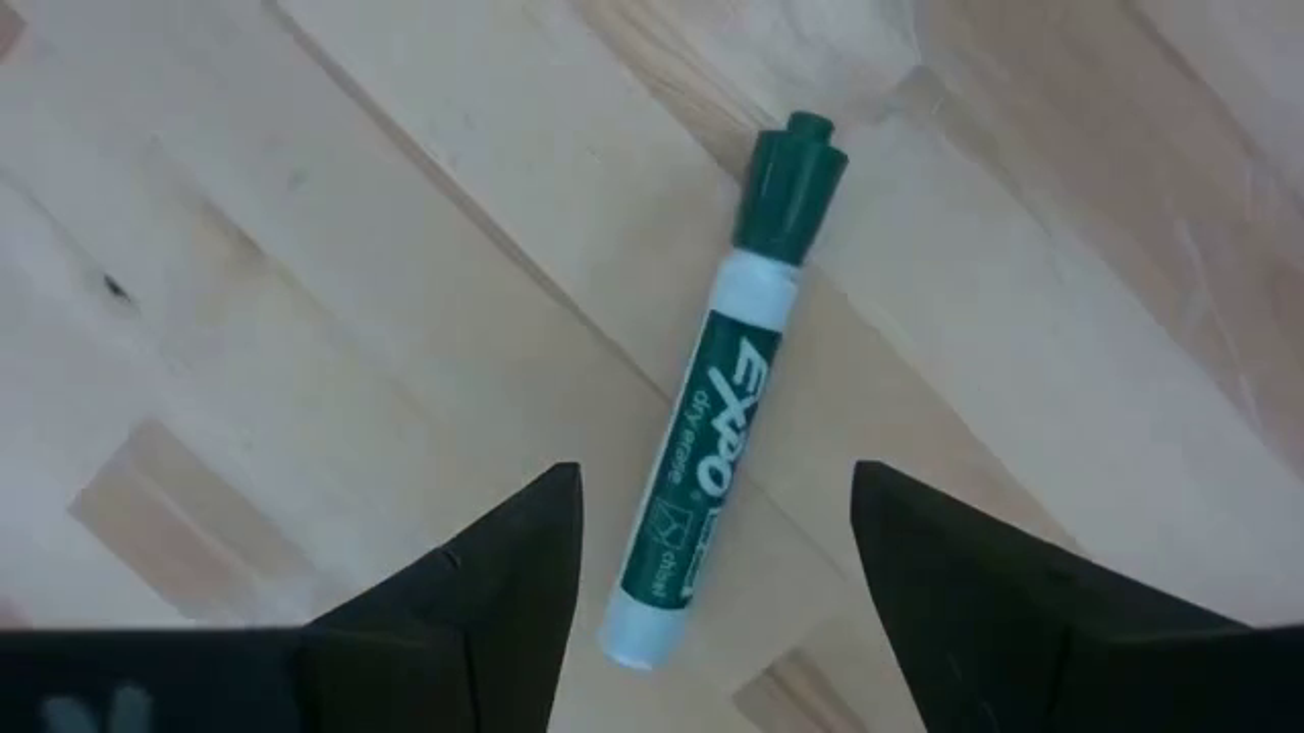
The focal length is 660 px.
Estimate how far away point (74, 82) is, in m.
0.15
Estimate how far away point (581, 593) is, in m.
0.16
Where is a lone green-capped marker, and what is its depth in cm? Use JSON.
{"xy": [724, 459], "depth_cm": 13.9}
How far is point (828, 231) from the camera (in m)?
0.14
